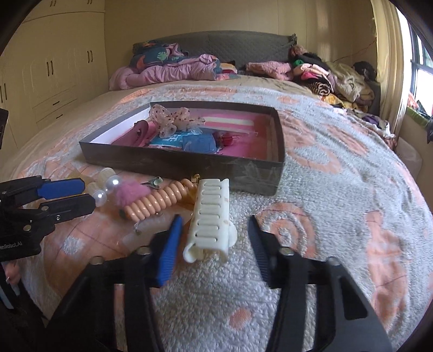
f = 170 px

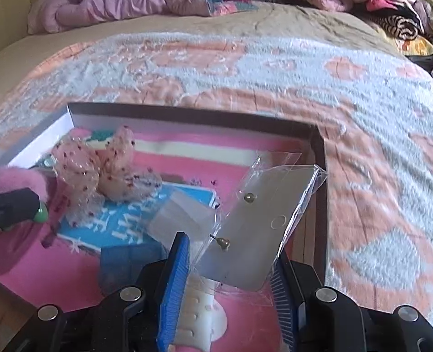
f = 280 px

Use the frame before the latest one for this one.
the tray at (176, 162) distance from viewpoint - 16.6 cm
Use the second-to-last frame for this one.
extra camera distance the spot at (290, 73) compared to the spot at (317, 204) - 116.0 cm
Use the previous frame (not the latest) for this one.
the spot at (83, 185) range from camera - 14.1 cm
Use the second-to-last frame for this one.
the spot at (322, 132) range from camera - 29.7 cm
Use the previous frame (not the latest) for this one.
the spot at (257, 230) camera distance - 9.6 cm
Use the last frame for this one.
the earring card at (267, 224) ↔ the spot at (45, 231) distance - 18.8 cm
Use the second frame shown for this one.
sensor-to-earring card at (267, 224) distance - 11.3 cm
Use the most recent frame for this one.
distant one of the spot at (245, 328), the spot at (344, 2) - the spot at (344, 2)
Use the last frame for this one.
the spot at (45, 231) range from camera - 20.0 cm
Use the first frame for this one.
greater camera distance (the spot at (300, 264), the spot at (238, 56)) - the spot at (238, 56)
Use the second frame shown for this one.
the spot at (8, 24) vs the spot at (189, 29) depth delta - 98.3 cm
